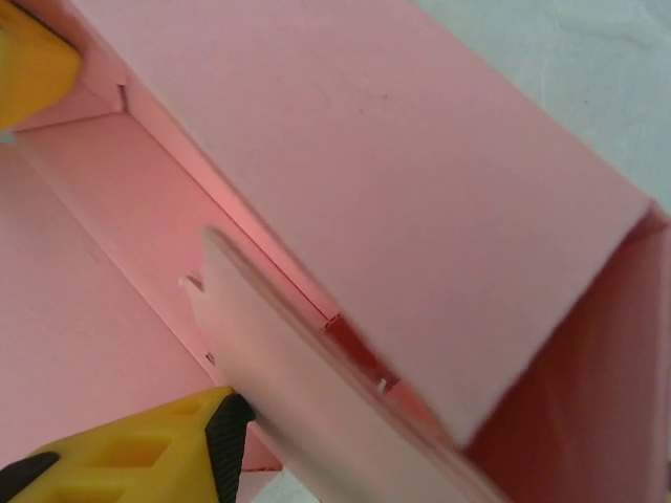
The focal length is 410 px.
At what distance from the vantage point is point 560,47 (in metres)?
0.178

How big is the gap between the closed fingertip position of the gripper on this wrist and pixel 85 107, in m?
0.131

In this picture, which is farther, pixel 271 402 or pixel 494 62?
pixel 494 62

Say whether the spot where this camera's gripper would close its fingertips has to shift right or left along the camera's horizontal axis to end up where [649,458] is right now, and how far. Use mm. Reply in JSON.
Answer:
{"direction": "right", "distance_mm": 43}

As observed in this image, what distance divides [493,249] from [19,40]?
12.4 centimetres

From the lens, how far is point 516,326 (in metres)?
0.059

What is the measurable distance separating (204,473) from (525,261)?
0.061 meters

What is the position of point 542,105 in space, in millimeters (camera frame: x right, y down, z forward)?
(90, -63, 174)

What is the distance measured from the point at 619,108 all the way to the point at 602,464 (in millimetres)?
171

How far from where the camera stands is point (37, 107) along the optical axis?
0.124 meters

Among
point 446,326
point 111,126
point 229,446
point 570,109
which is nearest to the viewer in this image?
point 446,326

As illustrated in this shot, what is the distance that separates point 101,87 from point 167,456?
128 millimetres

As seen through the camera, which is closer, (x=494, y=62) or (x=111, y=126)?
(x=111, y=126)

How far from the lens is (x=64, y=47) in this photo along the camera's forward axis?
0.122m

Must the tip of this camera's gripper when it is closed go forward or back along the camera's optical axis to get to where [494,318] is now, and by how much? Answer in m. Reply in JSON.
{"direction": "back", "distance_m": 0.034}

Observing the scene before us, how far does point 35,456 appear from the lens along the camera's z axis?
0.203 feet

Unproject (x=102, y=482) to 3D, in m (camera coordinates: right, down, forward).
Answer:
(-0.032, 0.032, 0.056)

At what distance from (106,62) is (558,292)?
0.141 meters

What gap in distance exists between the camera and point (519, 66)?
176mm

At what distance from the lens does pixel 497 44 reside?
178mm

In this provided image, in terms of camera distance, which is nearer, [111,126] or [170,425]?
[170,425]

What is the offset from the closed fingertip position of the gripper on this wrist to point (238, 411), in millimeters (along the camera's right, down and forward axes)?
(-21, -2, -8)

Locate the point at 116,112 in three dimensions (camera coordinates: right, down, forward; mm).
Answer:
(-77, -51, 147)

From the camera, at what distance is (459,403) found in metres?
0.052

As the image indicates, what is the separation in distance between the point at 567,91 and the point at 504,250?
0.490 ft

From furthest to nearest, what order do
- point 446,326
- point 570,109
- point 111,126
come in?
point 570,109 → point 111,126 → point 446,326

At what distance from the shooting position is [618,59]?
178 mm
